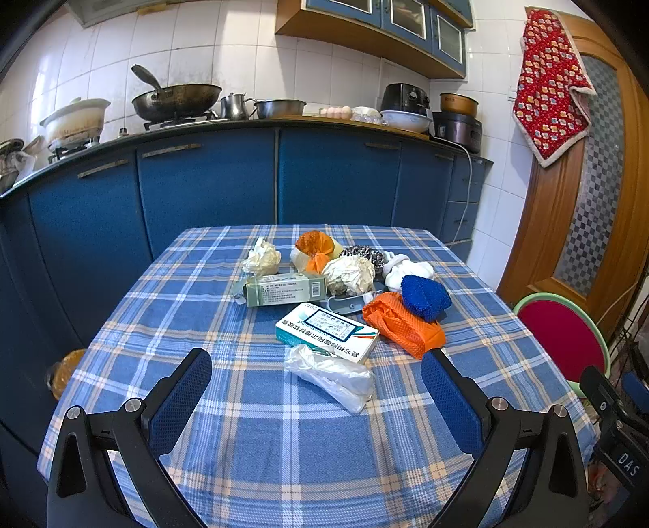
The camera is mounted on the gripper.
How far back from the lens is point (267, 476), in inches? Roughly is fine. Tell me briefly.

5 inches or so.

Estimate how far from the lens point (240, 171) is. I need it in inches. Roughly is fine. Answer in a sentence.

It's 24 inches away.

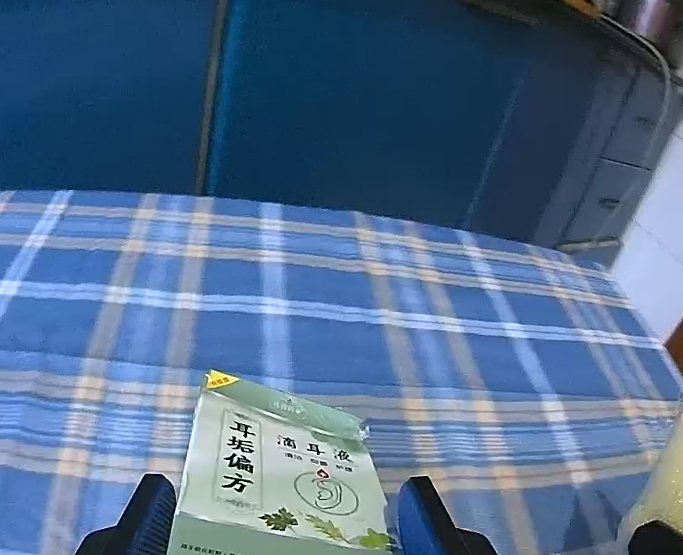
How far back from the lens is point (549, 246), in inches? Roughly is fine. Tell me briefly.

43 inches or so.

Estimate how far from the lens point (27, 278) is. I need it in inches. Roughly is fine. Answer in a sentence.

It's 10 inches away.

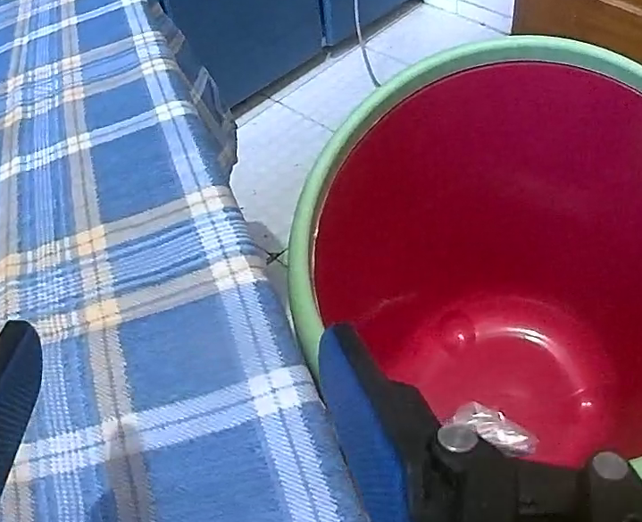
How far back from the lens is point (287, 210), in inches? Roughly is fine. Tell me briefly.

38 inches or so.

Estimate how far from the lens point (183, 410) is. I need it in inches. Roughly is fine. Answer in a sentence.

It's 6 inches away.

